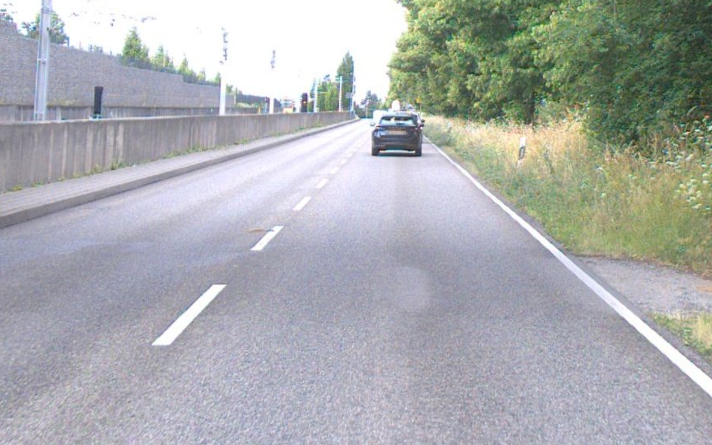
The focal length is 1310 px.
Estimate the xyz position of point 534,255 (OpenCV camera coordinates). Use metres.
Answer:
(1.97, 0.35, 14.45)

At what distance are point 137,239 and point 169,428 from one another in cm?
944

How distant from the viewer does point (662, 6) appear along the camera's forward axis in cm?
2081

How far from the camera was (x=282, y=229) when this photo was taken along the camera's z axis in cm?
1730

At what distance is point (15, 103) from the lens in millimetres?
54137

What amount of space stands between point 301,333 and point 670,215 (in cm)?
812

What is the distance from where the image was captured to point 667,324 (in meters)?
9.80

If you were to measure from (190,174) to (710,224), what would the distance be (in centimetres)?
1789

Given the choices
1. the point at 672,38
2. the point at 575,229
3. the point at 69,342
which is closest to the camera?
the point at 69,342

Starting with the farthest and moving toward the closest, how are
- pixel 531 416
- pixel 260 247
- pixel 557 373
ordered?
pixel 260 247
pixel 557 373
pixel 531 416

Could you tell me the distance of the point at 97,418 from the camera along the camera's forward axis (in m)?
6.75

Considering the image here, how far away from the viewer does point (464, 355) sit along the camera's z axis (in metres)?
8.48

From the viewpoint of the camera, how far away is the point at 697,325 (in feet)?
31.1

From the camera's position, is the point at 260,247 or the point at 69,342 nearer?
the point at 69,342

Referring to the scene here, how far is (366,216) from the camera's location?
1952 cm

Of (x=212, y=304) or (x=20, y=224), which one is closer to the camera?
(x=212, y=304)

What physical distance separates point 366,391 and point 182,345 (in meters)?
1.90

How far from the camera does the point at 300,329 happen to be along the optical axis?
31.0 feet

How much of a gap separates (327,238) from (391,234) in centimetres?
103

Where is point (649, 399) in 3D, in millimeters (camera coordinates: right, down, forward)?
(1608, 925, 7199)

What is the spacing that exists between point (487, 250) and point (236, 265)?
3189mm

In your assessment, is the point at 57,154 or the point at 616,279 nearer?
the point at 616,279

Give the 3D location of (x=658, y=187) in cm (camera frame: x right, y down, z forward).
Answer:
(393, -43, 1687)
